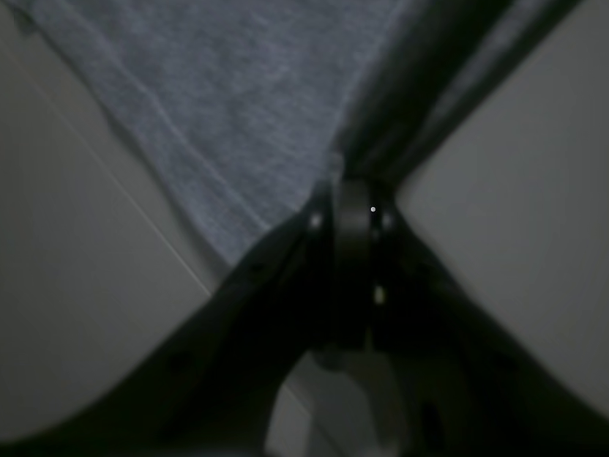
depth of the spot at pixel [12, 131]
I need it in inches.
9.1 inches.
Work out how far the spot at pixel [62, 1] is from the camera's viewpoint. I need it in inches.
7.5 inches.
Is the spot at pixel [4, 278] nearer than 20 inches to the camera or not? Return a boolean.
True
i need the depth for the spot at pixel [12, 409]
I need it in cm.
25.8 centimetres.
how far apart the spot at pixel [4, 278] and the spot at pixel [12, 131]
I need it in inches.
3.4 inches.
